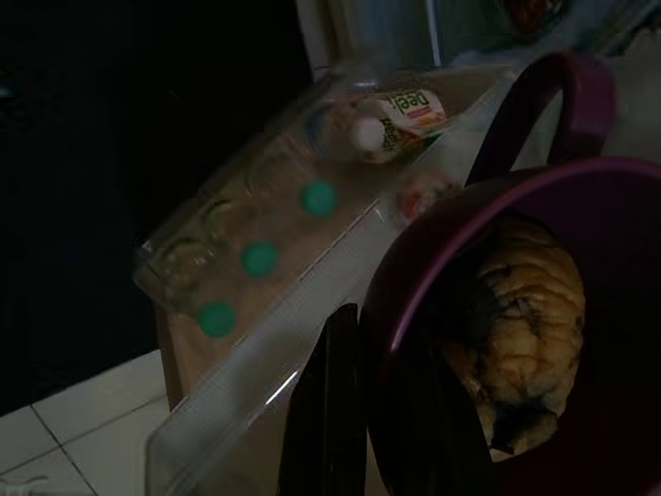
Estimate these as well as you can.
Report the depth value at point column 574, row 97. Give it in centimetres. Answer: It's roughly 9.0 cm from the lens.
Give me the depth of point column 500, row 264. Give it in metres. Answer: Approximately 0.107 m.
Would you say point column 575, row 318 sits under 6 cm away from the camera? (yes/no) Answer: No.
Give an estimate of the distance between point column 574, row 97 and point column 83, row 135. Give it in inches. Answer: That's roughly 32.2 in.
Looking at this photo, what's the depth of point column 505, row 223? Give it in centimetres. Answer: Maybe 11.4 cm.
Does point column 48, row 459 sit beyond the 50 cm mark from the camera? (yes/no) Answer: Yes.
